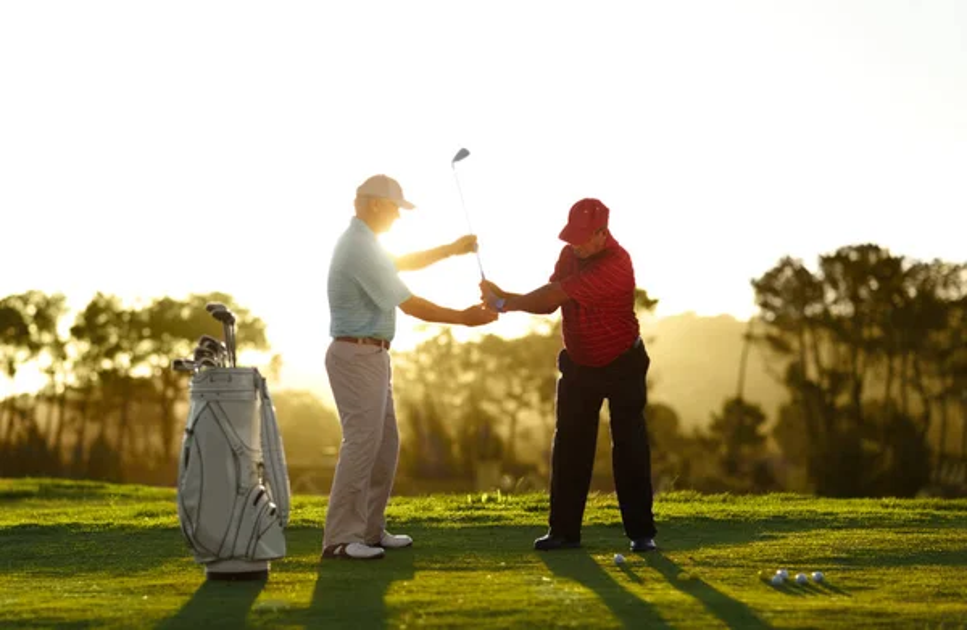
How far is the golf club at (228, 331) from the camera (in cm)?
874.2
